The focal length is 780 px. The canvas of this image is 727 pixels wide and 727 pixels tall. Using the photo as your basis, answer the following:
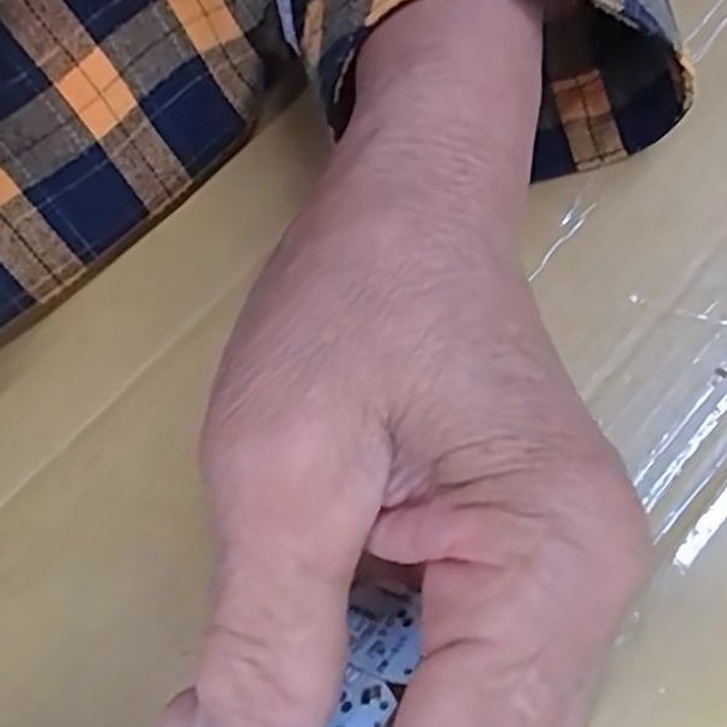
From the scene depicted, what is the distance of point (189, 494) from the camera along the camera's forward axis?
0.218 meters

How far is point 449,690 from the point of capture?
0.106m

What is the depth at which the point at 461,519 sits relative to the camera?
110mm

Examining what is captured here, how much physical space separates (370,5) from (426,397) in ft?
0.340

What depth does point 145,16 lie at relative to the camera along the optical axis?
22.4 centimetres

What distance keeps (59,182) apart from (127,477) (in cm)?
8.2

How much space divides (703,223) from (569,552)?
153mm

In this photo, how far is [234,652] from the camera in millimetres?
118

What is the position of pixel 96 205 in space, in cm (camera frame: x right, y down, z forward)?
(-7.3, -4.5, 23.2)

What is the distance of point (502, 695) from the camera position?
10.3 cm

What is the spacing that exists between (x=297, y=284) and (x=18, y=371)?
0.491ft

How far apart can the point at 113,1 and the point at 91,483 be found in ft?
0.424

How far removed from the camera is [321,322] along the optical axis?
0.395 feet

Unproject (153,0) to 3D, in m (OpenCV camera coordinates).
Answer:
(-0.056, -0.100, 0.224)

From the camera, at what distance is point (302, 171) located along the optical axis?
0.841 feet

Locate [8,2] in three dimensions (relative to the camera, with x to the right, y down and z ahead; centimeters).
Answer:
(-8.5, -8.9, 20.6)

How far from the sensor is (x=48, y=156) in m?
0.222
